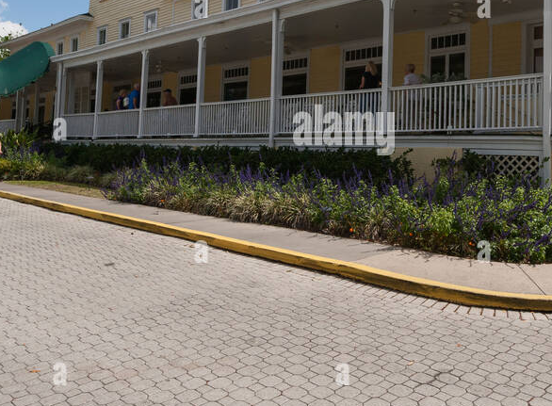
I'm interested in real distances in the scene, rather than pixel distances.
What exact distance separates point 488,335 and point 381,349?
3.31 feet

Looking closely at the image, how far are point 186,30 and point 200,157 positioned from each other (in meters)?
4.73

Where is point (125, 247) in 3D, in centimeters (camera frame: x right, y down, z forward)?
(-219, 64, 862)

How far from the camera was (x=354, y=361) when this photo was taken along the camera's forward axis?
4.10 meters

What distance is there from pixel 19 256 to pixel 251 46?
12.3 meters

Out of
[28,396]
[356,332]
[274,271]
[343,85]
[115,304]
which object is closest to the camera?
[28,396]

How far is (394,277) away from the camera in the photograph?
6.13 metres

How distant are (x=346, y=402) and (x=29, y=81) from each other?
22.3 metres

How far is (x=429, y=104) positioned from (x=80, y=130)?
50.2ft

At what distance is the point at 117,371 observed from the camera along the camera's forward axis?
4072 mm

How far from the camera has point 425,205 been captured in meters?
8.32

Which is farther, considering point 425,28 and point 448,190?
point 425,28

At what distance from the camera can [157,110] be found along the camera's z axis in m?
18.5

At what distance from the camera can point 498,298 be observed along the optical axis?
17.5 ft

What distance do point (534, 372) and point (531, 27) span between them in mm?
11826

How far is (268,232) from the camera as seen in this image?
9.17 meters

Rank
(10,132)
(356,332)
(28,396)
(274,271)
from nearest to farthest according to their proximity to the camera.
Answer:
1. (28,396)
2. (356,332)
3. (274,271)
4. (10,132)

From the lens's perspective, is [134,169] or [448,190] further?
[134,169]

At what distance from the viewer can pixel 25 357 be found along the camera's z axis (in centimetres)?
440

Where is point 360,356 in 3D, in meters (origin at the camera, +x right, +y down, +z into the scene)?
(0.66, 1.16, 4.19)

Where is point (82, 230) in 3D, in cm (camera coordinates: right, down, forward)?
(-331, 45, 1014)

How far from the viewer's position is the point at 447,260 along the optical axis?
697 cm

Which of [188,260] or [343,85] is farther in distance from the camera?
[343,85]
